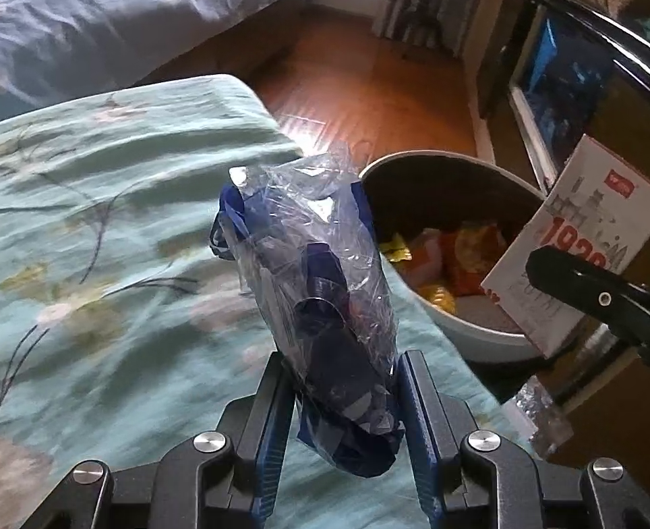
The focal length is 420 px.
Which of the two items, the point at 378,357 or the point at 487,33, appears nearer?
the point at 378,357

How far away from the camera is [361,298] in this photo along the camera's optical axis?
115 millimetres

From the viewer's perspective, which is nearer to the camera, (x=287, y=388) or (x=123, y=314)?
(x=287, y=388)

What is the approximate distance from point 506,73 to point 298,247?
131.4 cm

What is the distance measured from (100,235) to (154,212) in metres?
0.036

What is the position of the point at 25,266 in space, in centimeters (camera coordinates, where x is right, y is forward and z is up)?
(-17.3, 19.8, -0.1)

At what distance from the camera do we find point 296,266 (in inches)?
4.58

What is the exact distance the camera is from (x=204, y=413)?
164 millimetres

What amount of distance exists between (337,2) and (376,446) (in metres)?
2.749

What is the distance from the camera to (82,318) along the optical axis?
0.181 m

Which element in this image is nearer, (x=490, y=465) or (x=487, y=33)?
(x=490, y=465)

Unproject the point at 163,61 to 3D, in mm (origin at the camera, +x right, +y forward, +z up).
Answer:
(-353, 782, 432)

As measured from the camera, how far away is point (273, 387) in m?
0.105

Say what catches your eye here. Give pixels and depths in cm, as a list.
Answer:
- floral bedspread (3, 268): 19.3 cm

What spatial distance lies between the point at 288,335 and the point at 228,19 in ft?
3.755

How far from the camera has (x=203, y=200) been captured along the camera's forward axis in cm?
25.2

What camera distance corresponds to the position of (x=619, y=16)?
657 millimetres

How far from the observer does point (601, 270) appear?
13.5cm
